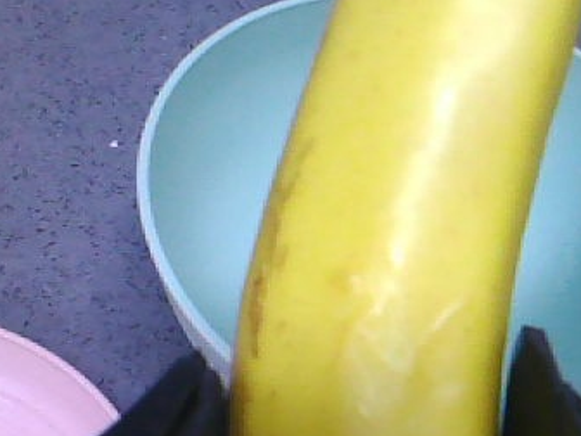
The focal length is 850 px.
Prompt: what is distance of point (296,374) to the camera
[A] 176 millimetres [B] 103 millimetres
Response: [B]

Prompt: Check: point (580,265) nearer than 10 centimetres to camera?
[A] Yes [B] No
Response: [B]

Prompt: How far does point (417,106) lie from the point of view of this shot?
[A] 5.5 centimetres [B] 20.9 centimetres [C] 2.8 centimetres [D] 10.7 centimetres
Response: [D]

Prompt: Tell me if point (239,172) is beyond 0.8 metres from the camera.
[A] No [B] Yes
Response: [A]

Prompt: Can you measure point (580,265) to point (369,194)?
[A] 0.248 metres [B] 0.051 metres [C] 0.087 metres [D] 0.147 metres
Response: [A]

